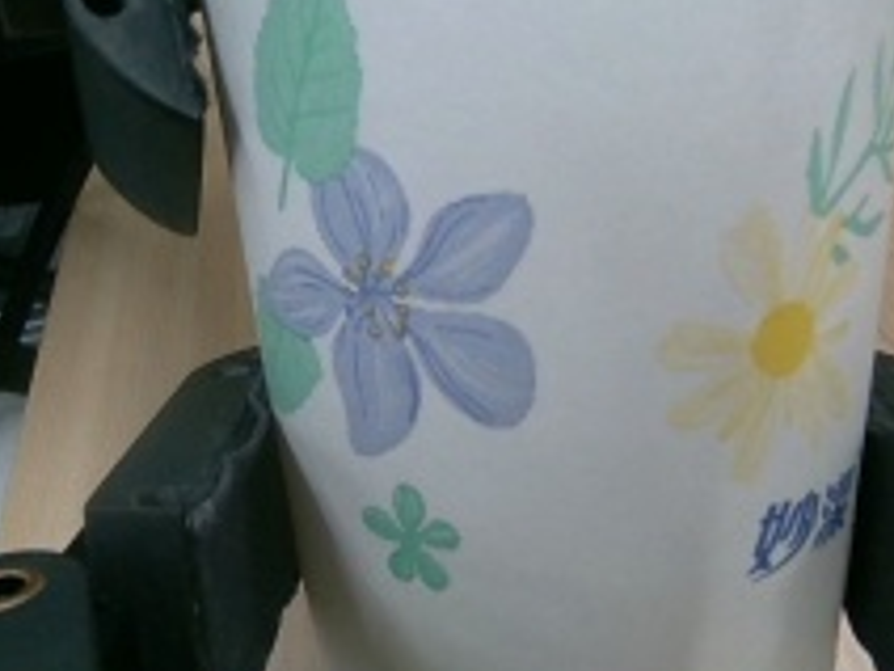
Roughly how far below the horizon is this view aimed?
around 45°
